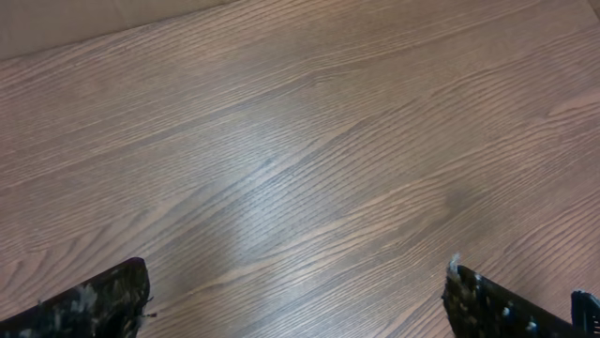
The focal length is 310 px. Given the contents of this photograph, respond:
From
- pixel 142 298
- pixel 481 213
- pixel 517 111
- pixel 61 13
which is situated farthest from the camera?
pixel 517 111

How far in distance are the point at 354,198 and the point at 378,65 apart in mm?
232

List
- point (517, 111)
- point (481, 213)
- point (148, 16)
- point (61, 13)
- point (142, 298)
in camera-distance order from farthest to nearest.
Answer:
1. point (517, 111)
2. point (481, 213)
3. point (148, 16)
4. point (61, 13)
5. point (142, 298)

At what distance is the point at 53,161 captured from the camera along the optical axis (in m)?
0.39

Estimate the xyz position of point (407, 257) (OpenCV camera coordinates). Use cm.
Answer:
(16.1, 13.3, 45.9)

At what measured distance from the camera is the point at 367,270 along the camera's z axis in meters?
0.44

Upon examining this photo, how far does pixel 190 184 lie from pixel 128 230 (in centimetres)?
9.5

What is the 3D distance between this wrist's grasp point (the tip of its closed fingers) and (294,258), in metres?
0.34

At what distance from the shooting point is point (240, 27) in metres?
0.48

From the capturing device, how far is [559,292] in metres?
0.50

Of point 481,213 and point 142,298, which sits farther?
point 481,213

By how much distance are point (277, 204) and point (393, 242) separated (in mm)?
184

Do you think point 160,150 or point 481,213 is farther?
point 481,213

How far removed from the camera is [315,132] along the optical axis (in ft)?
1.53

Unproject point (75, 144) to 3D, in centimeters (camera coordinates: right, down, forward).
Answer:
(-29.7, -3.3, 39.7)

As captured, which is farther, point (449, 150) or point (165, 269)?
point (449, 150)

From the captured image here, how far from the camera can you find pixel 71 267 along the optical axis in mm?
369

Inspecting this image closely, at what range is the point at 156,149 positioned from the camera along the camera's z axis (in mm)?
416

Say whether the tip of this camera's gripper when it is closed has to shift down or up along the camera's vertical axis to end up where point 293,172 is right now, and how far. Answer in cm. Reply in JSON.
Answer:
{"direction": "up", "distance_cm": 3.0}

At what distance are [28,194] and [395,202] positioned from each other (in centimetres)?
49.5

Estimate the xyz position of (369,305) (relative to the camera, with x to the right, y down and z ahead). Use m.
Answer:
(0.099, 0.194, 0.434)

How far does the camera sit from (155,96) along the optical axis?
43.0cm

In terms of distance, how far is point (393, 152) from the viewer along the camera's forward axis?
488mm

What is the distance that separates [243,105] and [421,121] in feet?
0.96

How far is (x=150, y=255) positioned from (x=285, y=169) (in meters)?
0.21

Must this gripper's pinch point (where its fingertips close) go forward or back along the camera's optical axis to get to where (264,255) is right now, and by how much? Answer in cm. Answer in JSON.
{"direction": "forward", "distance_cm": 32.3}

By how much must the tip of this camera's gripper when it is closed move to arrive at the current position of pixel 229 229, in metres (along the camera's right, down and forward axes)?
(-0.097, 0.048, 0.320)
